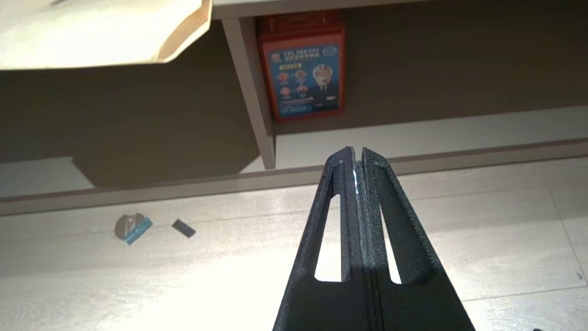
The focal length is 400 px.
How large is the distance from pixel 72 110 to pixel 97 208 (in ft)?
0.666

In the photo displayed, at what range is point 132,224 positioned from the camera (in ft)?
2.575

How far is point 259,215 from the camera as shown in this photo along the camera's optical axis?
772mm

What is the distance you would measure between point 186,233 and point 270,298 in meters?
0.203

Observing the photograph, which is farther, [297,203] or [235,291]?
[297,203]

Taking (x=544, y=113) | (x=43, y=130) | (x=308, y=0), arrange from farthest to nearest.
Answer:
(x=43, y=130), (x=544, y=113), (x=308, y=0)

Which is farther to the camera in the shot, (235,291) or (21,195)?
(21,195)

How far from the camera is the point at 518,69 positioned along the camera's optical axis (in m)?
0.794

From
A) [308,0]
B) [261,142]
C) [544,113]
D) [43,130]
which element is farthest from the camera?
[43,130]

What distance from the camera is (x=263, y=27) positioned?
25.22 inches

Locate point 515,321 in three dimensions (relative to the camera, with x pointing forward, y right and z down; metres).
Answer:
(0.637, 0.368, 0.260)

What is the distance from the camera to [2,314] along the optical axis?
72.4 cm

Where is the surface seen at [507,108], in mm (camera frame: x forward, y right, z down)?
(752, 410, -109)

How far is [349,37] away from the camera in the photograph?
0.869 meters

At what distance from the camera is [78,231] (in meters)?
0.788

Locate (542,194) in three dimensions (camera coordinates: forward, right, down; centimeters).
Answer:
(74.1, 47.8, 5.6)

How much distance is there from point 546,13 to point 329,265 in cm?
72.2

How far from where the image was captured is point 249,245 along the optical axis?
2.441 feet

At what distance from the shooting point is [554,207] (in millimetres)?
727

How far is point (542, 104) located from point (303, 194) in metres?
0.493

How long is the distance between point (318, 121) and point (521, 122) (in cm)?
38.3

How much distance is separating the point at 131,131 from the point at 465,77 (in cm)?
66.4

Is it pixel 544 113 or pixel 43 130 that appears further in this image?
pixel 43 130
